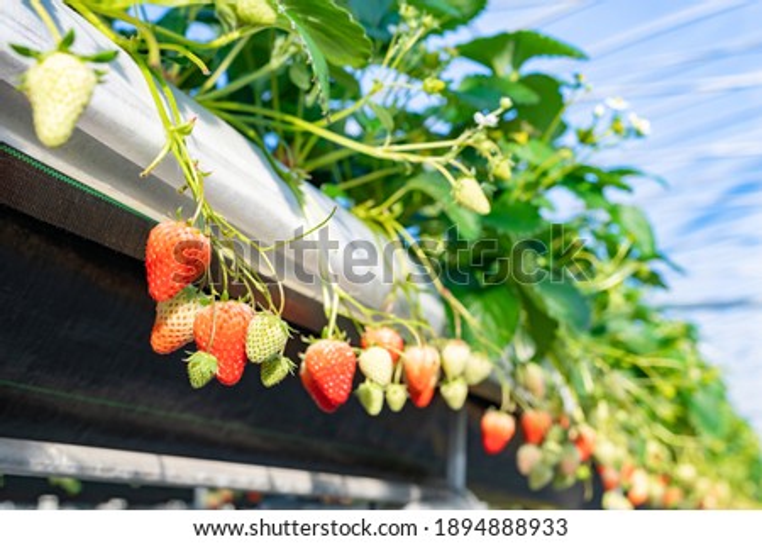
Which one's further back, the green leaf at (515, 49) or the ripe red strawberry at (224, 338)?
the green leaf
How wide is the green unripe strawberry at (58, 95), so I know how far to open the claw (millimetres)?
25mm
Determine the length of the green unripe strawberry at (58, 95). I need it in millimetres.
35mm
